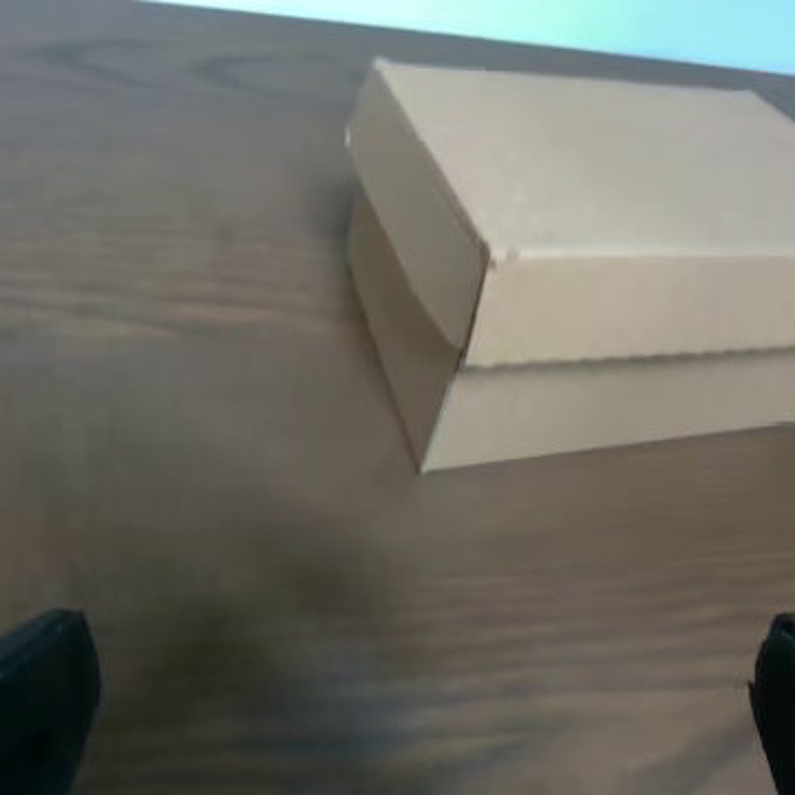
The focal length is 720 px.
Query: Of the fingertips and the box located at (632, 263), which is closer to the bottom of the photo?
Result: The fingertips.
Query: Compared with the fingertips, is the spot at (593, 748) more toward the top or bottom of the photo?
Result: Bottom.
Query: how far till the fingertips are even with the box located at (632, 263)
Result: 5.5 in.
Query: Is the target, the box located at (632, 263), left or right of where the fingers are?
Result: Right.
